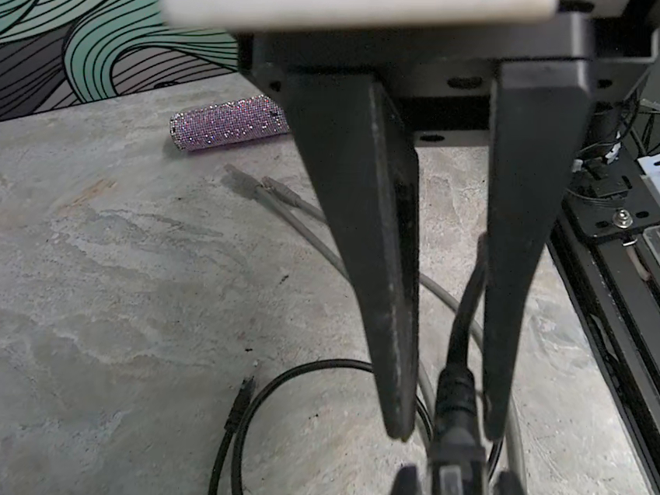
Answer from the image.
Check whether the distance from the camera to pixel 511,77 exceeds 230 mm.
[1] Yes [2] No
2

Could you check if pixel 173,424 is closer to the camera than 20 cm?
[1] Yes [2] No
2

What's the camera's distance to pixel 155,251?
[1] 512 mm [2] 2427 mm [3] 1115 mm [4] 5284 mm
1

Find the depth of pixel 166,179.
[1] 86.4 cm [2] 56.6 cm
2

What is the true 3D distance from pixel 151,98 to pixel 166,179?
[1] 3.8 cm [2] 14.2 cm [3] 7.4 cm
2

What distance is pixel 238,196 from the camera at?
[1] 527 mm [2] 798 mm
1

